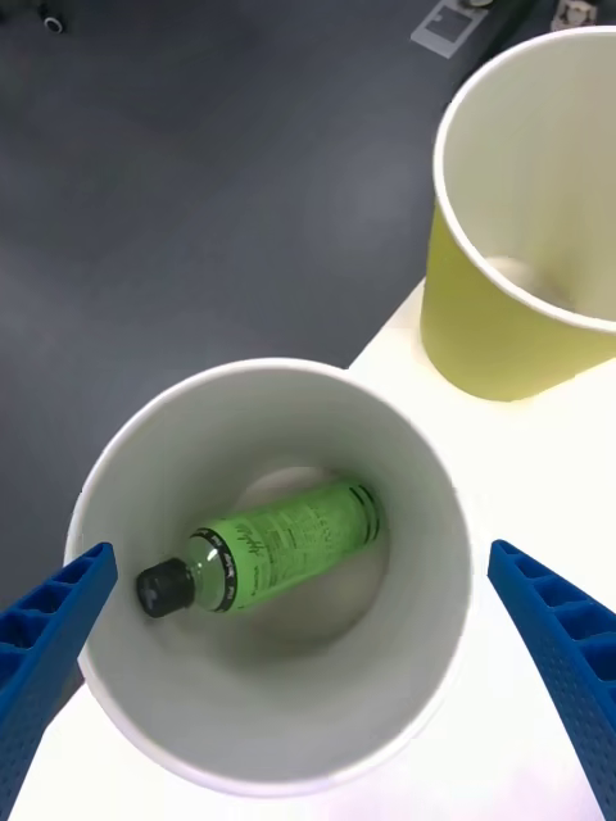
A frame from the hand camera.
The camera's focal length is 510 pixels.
width (the bottle): 6.1 centimeters
